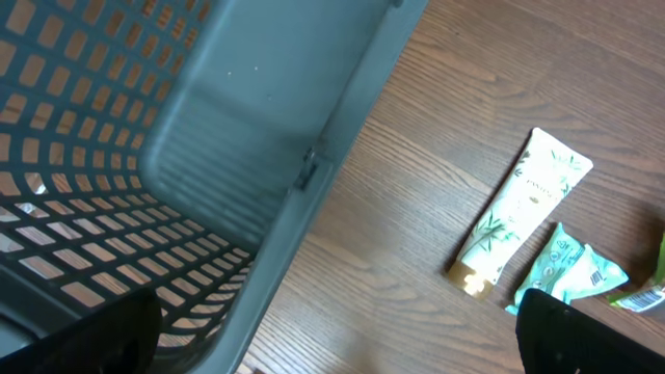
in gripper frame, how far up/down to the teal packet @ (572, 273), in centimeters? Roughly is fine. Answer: 17 down
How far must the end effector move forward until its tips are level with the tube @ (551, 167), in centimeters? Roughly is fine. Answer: 29
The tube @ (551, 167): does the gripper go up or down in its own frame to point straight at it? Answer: down
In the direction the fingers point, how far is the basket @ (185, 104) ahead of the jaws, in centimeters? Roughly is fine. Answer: 37
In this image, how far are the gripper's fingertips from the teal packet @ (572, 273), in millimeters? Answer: 372
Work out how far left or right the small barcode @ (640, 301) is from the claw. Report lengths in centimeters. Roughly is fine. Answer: 32 to the right
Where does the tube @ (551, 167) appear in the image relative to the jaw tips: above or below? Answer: Above
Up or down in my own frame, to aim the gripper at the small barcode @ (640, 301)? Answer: down
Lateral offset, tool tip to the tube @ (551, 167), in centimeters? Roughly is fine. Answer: 25 to the right
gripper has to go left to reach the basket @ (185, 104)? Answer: Yep
